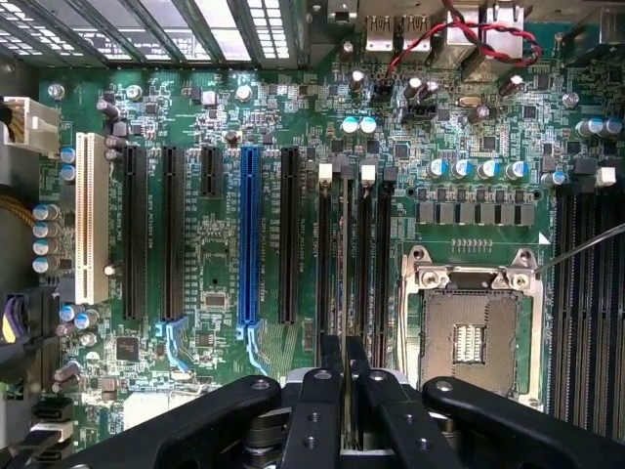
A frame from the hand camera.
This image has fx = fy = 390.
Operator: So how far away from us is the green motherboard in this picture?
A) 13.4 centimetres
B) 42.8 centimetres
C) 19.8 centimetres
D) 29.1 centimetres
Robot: C) 19.8 centimetres
